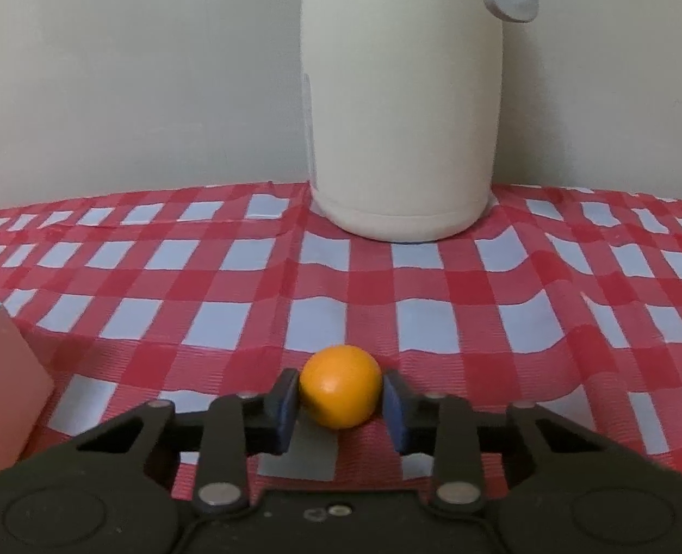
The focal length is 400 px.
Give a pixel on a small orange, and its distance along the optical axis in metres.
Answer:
[341,386], 0.143 metres

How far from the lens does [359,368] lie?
14.7cm

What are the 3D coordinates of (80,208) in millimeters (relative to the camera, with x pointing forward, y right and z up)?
(337, -257, 68)

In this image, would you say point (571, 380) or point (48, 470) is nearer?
point (48, 470)

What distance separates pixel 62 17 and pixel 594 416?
1.725ft

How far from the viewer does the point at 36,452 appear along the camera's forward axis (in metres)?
0.14

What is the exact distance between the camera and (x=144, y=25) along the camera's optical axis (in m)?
0.29

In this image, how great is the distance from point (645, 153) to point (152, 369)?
46.2cm

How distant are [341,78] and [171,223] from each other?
17.3 centimetres

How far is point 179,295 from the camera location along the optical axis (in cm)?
22.6

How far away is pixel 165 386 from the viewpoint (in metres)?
0.17

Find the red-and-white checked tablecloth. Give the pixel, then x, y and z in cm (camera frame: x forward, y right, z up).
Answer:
(459, 316), at (20.3, 6.1, -2.0)

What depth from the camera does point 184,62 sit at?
1.031 feet

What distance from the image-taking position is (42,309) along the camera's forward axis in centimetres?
21.9

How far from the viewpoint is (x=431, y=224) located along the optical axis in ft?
0.81

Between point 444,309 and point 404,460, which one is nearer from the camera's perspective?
point 404,460

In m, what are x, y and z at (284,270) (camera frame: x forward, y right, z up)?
(0.237, -0.033, 0.004)

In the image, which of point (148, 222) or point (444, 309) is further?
point (148, 222)

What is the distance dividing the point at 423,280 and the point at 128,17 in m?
0.35

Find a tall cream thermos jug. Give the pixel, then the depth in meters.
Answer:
(405, 104), 0.201 meters
